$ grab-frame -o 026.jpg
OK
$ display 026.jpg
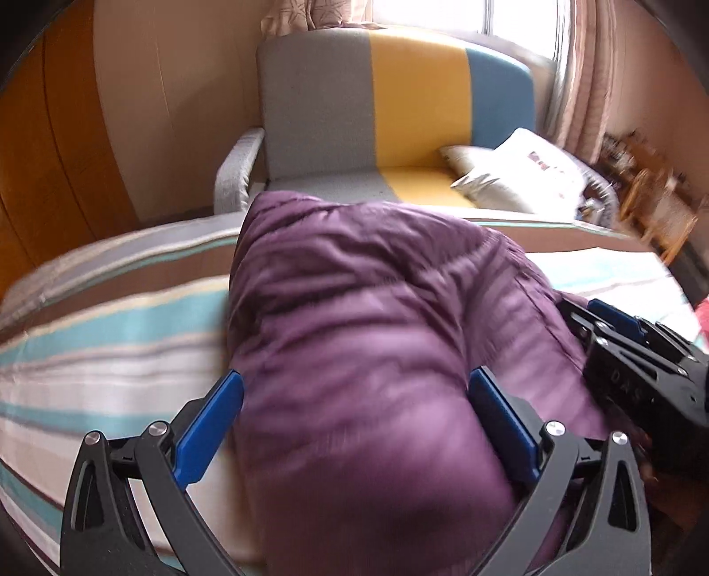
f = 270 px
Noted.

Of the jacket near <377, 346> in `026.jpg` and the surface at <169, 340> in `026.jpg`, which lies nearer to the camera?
the jacket near <377, 346> in `026.jpg`
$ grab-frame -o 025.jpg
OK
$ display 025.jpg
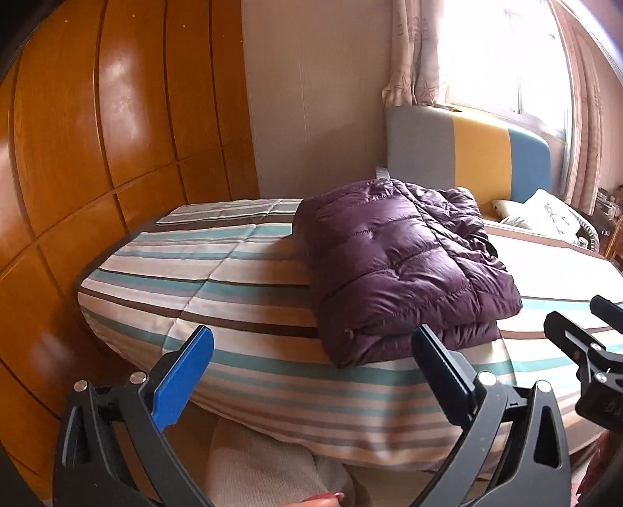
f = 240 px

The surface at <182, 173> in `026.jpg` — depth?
105.9cm
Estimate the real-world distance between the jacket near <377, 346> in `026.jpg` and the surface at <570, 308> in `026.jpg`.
13.8cm
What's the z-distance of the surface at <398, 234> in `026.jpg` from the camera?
13.7cm
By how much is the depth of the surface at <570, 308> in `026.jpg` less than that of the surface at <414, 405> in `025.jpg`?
5.2cm
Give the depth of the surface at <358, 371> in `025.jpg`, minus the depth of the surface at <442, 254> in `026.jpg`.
9.0cm
